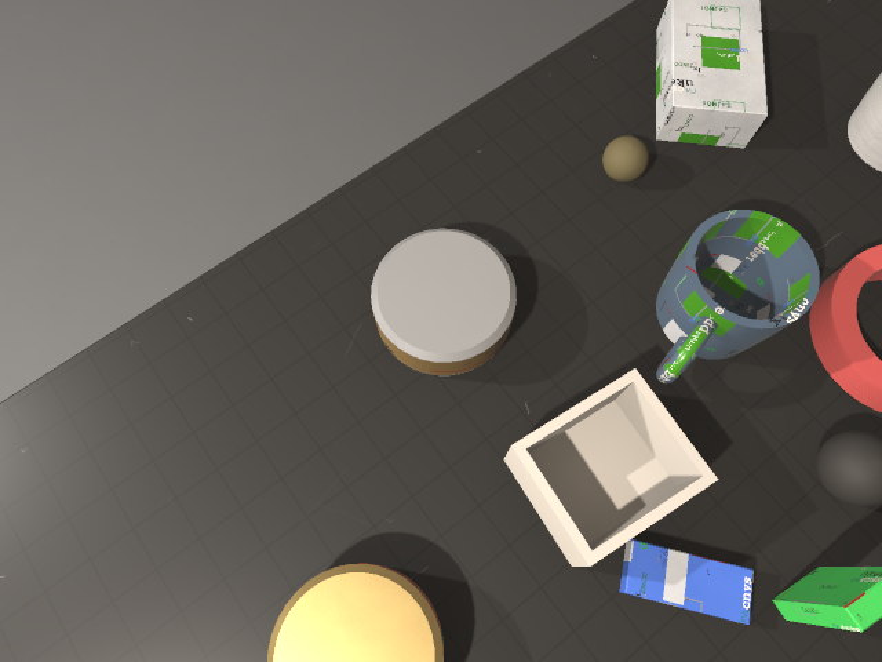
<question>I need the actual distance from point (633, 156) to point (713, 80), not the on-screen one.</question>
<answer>Approximately 7.7 cm.</answer>
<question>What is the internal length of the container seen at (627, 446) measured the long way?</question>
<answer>Approximately 6.8 cm.</answer>
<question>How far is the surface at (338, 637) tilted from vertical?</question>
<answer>Approximately 90 deg.</answer>
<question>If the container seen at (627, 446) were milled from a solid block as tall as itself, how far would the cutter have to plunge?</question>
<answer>Approximately 4.1 cm.</answer>
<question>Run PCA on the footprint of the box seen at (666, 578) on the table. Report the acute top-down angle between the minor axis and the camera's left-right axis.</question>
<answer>Approximately 75 deg.</answer>
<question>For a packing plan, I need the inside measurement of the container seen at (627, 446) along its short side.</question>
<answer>Approximately 5.8 cm.</answer>
